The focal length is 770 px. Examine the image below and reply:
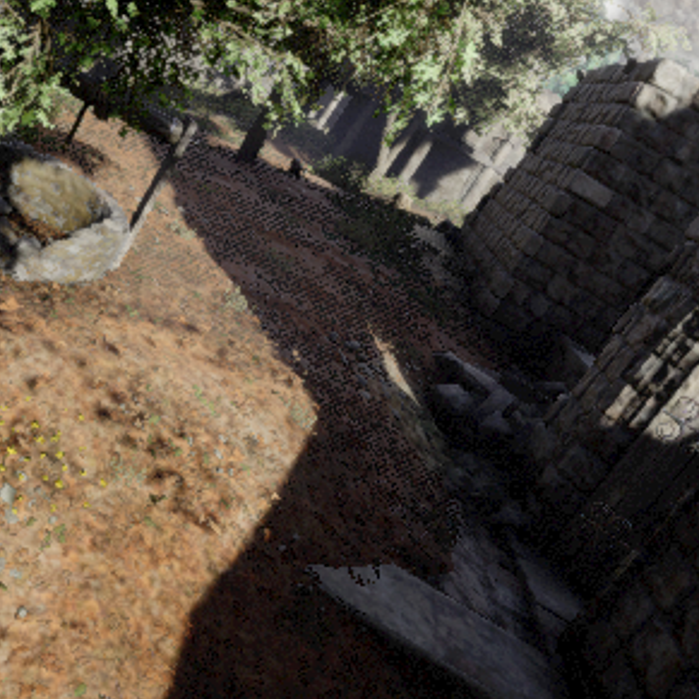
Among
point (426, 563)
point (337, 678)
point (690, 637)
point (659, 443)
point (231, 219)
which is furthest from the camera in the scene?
point (231, 219)

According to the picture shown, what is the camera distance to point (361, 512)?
23.1ft

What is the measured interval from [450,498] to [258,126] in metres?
8.88

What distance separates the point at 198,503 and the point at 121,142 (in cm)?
827

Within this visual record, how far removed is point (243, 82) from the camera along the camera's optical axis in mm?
41103

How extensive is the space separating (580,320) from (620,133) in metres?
3.23

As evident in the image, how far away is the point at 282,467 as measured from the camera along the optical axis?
21.5ft

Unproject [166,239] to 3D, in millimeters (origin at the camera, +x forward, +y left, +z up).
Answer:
(9707, 2399, 1457)

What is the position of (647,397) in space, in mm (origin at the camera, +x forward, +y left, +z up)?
(8382, -2847, -401)

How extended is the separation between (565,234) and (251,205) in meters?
5.39

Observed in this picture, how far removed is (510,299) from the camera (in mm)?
14155

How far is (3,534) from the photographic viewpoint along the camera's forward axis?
4.60m

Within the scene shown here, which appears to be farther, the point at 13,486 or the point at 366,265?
the point at 366,265

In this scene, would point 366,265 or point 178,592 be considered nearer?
point 178,592

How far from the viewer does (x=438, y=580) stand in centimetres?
718

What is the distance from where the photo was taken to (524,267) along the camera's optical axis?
14.0m

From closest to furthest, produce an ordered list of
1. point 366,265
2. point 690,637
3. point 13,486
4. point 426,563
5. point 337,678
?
point 13,486 < point 337,678 < point 690,637 < point 426,563 < point 366,265

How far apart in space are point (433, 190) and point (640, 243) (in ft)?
54.6

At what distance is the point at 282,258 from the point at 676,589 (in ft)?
20.6

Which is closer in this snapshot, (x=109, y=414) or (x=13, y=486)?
(x=13, y=486)

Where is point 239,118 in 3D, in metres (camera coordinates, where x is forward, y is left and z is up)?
(25.03, 3.75, 7.84)

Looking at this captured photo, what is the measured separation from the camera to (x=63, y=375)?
5.65 metres

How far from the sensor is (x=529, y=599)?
7.83m
